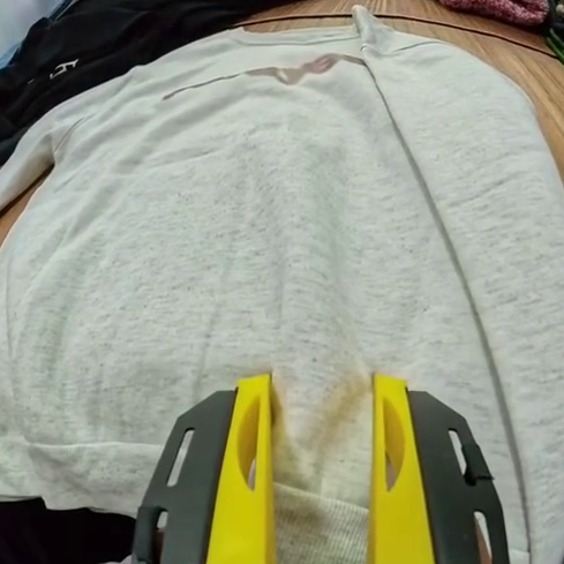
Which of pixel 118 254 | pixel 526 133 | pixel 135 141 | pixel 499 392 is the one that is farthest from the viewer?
pixel 135 141

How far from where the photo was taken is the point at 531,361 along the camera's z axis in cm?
12.4

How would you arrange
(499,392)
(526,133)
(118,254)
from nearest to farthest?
(499,392), (526,133), (118,254)

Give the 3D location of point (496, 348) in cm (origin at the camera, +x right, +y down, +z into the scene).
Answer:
(10.6, 2.7, 13.5)

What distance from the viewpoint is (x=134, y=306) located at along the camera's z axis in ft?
0.75

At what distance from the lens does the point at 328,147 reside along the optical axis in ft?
0.91

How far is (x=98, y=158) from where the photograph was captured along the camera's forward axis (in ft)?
1.28

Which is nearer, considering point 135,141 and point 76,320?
point 76,320

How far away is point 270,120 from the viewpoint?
0.33 metres

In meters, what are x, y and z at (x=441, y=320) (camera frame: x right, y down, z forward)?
(0.089, 0.017, 0.167)

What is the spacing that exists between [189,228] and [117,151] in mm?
229

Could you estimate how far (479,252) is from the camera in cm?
16.5

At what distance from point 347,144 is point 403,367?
0.20 metres

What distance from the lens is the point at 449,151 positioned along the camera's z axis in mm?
211

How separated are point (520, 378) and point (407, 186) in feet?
0.52

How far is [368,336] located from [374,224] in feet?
0.28

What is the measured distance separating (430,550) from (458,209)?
190 mm

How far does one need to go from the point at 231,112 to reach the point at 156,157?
0.10 meters

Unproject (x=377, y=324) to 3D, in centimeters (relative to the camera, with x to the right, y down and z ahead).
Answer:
(5.4, 2.3, 17.8)

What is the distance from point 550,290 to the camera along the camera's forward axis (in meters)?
0.13

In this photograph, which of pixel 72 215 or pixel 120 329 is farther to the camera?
pixel 72 215

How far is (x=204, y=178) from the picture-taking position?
0.966 ft
